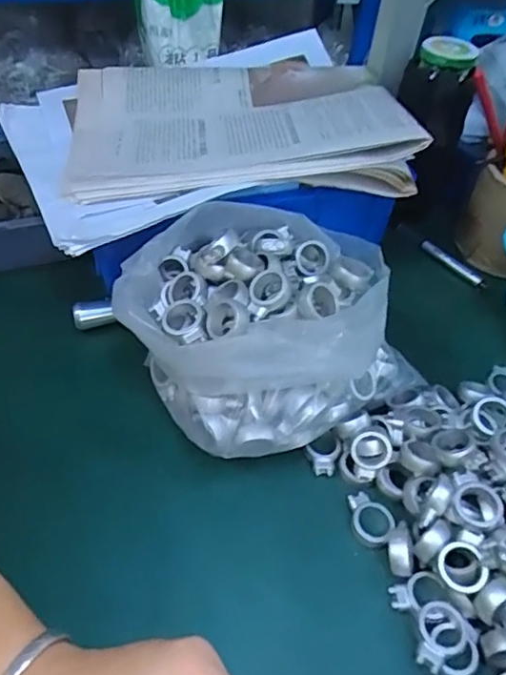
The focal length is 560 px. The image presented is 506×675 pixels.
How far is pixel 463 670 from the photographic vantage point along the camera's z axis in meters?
0.308

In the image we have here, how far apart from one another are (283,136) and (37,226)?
217 millimetres

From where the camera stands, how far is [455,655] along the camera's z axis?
1.016 feet

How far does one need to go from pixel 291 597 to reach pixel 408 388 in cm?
16.7

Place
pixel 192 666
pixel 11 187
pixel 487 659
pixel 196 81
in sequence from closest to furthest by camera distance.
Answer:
1. pixel 192 666
2. pixel 487 659
3. pixel 11 187
4. pixel 196 81

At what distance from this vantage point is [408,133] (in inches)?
16.32

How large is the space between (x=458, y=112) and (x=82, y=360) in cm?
39.1

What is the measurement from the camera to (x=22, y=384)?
1.397 ft

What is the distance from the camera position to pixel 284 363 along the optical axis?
325mm

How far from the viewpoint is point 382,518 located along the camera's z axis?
36.1 centimetres

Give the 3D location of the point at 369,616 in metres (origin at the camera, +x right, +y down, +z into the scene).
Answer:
(0.066, 0.159, 0.332)

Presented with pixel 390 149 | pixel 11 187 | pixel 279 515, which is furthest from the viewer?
pixel 11 187

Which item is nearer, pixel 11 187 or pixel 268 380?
pixel 268 380

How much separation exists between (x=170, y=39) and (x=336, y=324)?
149.3 centimetres

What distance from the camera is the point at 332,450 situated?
391mm

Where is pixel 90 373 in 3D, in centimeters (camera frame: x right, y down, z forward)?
(-12.8, 2.8, 43.9)

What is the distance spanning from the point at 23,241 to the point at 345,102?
299mm

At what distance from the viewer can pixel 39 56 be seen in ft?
6.483

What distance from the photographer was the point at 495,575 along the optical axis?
0.312 meters

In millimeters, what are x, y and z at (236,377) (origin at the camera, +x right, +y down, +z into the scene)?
(-10, 23, 331)

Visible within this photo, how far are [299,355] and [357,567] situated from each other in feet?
0.443
